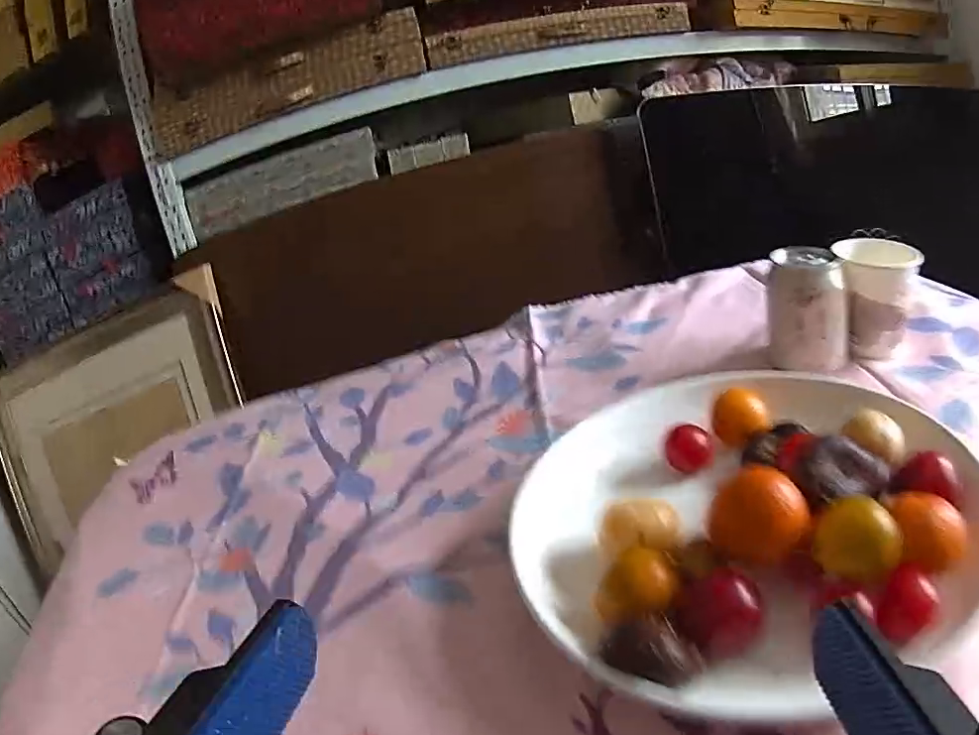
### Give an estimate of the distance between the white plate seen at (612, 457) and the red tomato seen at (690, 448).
Roughly 0.048 m in a straight line.

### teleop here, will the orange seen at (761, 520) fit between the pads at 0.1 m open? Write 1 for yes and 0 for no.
1

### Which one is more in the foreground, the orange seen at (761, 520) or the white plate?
The orange.

